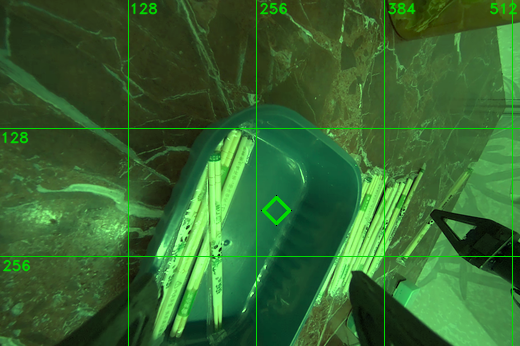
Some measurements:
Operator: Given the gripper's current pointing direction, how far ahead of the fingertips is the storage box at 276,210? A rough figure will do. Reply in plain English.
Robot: About 11cm.
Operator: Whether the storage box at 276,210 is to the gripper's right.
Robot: yep
